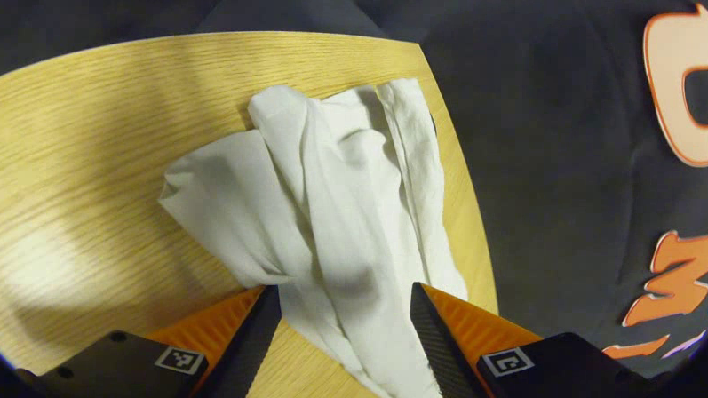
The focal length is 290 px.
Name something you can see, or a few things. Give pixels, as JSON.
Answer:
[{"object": "wooden table", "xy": [70, 147]}]

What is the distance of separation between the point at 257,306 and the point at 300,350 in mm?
77

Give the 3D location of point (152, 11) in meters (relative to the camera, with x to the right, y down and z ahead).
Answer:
(-0.319, -0.322, 0.265)

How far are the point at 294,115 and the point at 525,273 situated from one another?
62.9cm

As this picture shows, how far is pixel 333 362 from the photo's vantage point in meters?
0.186

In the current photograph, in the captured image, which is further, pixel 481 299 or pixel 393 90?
pixel 481 299

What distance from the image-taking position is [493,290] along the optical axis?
23.49 inches

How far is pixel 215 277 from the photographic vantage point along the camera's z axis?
0.135m

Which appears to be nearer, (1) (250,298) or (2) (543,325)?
(1) (250,298)

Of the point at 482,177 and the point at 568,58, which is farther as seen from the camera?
the point at 482,177

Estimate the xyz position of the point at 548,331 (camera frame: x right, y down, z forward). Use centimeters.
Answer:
(54.0, 44.2, 57.4)

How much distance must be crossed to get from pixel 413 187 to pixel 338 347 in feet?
0.527

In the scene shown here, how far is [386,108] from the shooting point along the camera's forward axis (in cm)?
22.4

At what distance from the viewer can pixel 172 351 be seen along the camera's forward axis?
6.6 centimetres

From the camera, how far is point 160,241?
0.115 meters

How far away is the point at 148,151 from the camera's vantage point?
11.3 centimetres

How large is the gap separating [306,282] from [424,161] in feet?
0.493

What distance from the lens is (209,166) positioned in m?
0.129
